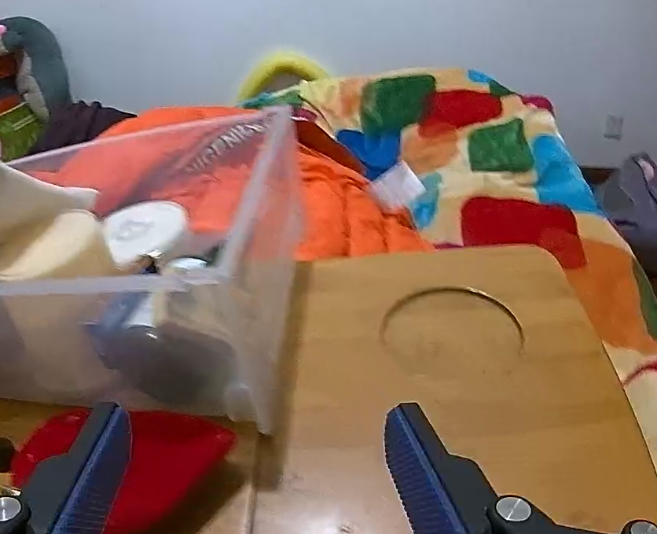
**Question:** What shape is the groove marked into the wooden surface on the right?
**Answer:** Curved

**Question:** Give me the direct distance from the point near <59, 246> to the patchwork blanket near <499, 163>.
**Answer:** Approx. 0.601 meters.

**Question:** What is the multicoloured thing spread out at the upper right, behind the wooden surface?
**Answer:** A blanket

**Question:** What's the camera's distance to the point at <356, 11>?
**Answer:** Approx. 1.532 meters.

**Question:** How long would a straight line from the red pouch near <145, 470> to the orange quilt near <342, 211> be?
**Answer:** Approx. 0.286 meters.

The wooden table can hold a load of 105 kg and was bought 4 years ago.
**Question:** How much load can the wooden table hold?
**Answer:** The wooden table can hold 105 kg.

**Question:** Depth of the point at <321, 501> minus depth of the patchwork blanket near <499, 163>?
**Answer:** Approx. -0.488 meters.

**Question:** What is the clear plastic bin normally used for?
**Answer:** Storing things

